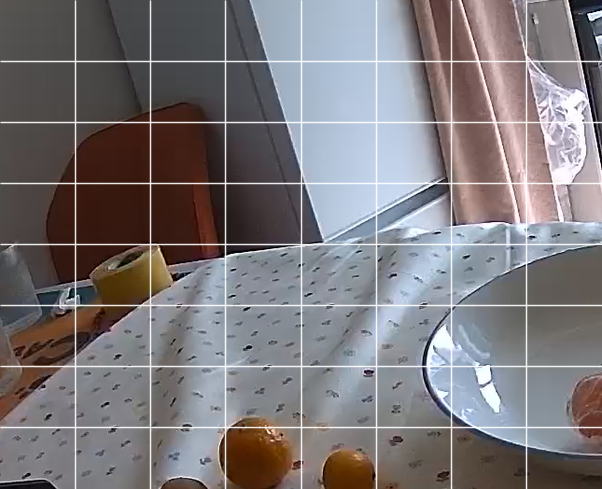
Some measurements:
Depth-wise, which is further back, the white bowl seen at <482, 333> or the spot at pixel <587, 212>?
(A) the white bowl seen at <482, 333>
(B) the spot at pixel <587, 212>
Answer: B
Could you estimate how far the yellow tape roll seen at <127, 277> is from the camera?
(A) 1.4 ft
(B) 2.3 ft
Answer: B
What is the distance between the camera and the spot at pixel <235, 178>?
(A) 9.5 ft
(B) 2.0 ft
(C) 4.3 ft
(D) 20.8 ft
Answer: C
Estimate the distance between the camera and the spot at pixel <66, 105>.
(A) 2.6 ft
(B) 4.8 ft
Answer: B
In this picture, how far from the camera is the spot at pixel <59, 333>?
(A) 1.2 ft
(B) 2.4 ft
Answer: B
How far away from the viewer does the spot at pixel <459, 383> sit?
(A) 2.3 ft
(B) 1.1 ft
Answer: B
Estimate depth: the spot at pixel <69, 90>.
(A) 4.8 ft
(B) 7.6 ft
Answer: A
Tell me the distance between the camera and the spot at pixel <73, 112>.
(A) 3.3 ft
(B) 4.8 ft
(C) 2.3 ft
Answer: B
